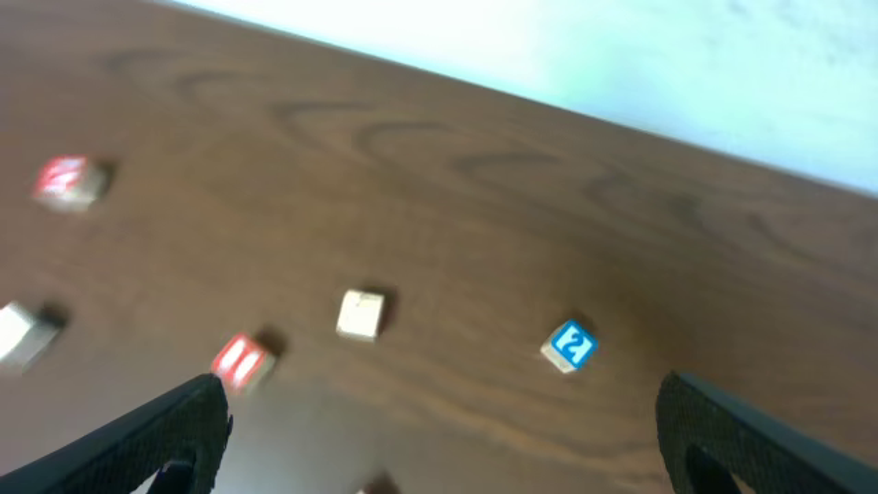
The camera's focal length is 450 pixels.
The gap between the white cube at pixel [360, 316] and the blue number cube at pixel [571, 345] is 136 mm.
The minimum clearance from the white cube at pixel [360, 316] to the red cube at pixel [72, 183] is 255 mm.
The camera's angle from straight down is 22 deg.
